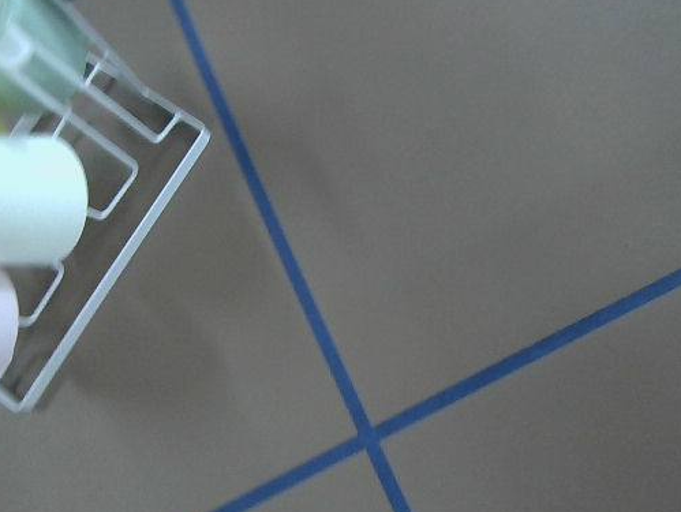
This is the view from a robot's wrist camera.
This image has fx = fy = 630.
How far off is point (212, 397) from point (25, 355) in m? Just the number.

0.135

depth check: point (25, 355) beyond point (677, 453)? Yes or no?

Yes.

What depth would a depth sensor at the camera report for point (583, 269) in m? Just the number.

0.405

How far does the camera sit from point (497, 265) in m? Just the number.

0.413

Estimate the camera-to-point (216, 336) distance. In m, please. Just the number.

0.426

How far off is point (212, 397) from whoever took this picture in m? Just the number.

0.416

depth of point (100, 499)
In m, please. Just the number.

0.408

